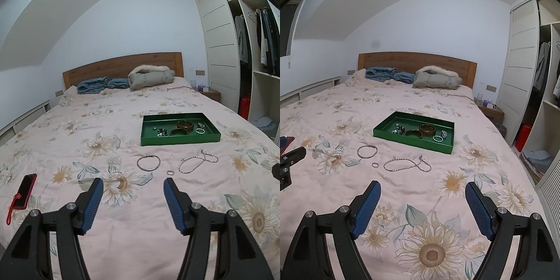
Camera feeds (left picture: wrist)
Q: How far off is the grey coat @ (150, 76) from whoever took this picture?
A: Approx. 137.7 cm.
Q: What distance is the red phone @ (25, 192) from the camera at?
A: Approx. 29.5 cm.
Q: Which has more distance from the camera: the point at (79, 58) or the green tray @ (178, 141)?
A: The point at (79, 58).
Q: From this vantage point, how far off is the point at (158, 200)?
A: Approx. 27.4 cm.
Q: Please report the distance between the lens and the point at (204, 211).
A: Approx. 6.6 cm.
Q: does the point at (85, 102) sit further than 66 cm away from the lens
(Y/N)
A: Y.
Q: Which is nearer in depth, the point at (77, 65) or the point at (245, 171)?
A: The point at (245, 171).
